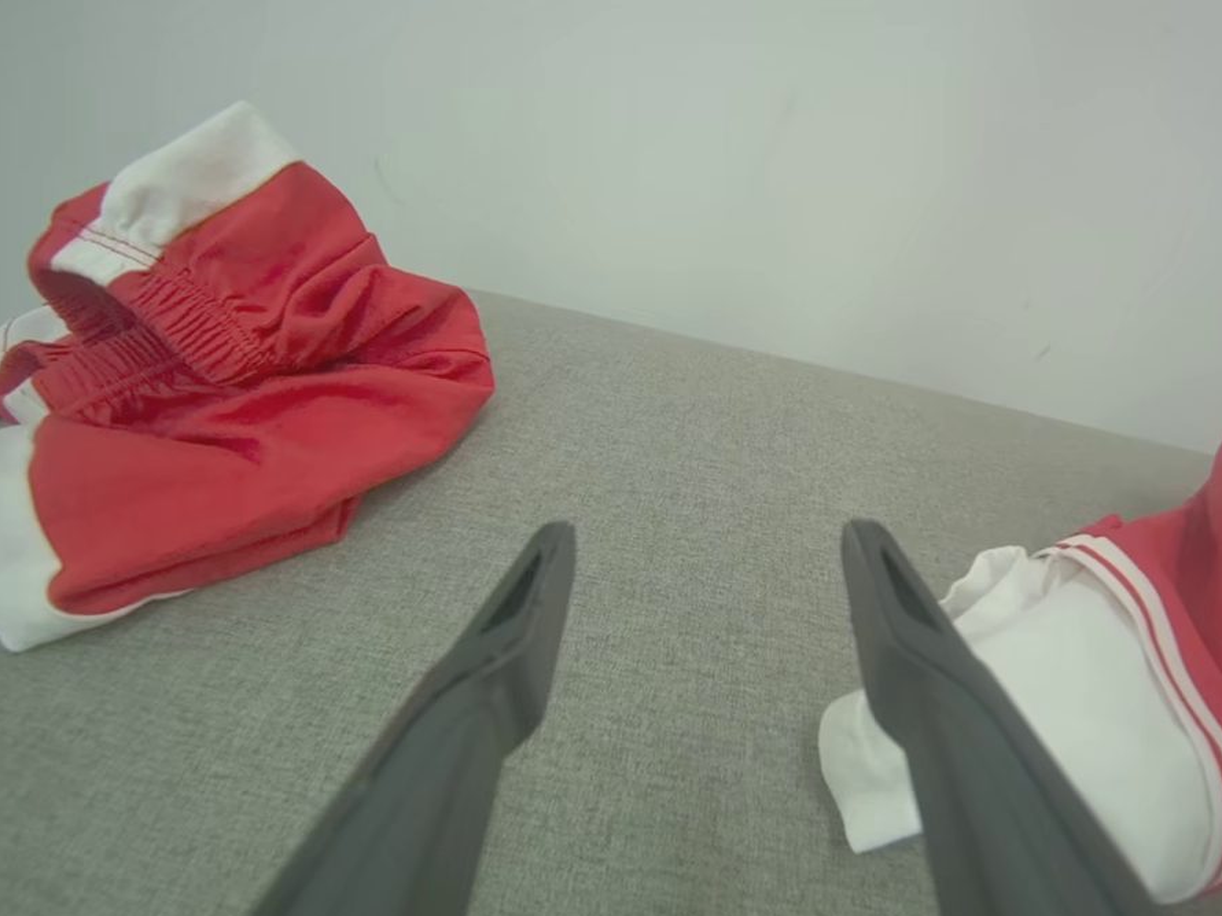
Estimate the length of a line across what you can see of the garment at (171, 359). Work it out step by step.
Real size ≈ 12.7 cm
Opposite edges: (79, 196), (283, 557)
Size in the image = sqrt((283 - 79)^2 + (557 - 196)^2) = 415 px
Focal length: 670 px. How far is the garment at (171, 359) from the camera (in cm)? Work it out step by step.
Distance from the camera = focal length * real size / size in the image = 670 * 12.7 / 415 = 20.5 cm
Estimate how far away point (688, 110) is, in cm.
50.8
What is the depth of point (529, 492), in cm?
25.9
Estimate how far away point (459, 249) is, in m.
0.58
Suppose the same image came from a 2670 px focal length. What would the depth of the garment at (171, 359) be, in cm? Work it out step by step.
Distance from the camera = focal length * real size / size in the image = 2670 * 12.7 / 415 = 81.7 cm
